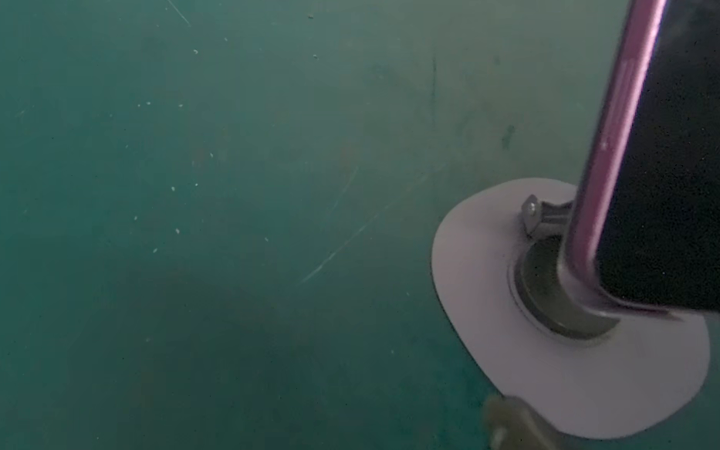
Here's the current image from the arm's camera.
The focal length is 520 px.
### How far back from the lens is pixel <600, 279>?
about 140 mm

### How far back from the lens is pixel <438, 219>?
about 217 mm

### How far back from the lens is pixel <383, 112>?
about 237 mm

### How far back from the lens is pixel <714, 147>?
about 131 mm

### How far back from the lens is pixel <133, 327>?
about 176 mm

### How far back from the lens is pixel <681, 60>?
about 122 mm

